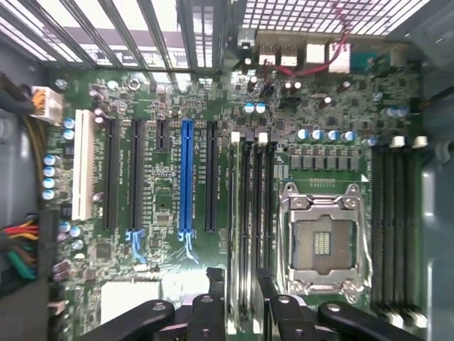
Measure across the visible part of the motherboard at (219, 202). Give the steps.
Physical size ≈ 31.8 cm
Opposite edges: (48, 206), (417, 199)
Apparent size = √((417 − 48)² + (206 − 199)²) = 369 px
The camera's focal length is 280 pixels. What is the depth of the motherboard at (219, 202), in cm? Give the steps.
Depth = focal length × physical size ÷ apparent size = 280 × 31.8 ÷ 369 = 24.1 cm
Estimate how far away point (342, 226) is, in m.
0.241
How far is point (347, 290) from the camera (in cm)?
23.8
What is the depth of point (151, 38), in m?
0.185
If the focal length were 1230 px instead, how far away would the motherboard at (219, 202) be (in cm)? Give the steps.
Depth = focal length × physical size ÷ apparent size = 1230 × 31.8 ÷ 369 = 106.0 cm
